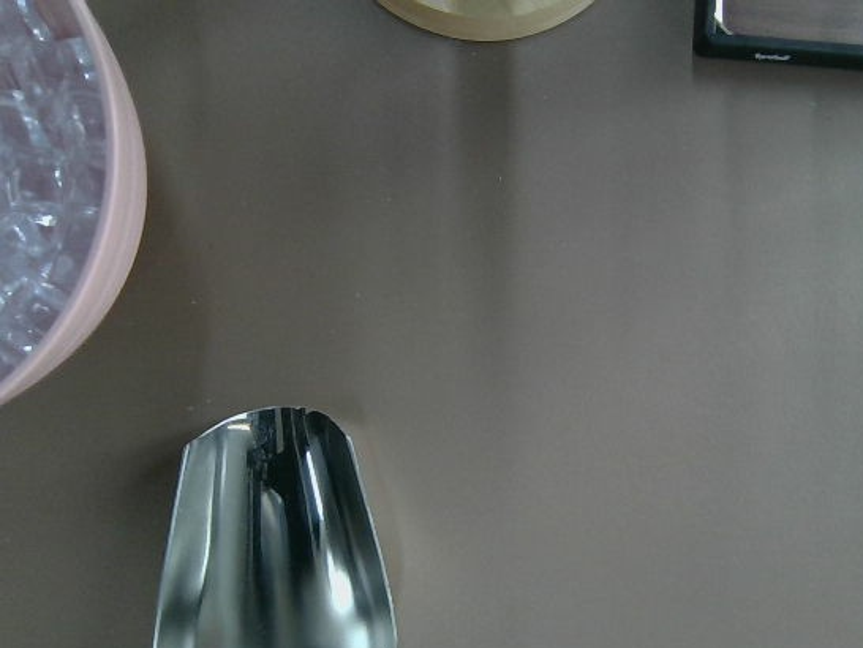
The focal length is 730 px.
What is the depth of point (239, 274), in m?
0.319
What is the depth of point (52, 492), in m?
0.318
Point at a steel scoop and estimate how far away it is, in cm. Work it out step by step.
Position in the image: (275, 632)
Edge pixels: (162, 583), (386, 583)
Apparent size = 386 - 162 = 224 px
Actual size ≈ 8.9 cm
Distance = focal length × actual size / apparent size = 730 × 8.9 / 224 = 29.0 cm
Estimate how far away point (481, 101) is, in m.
0.322
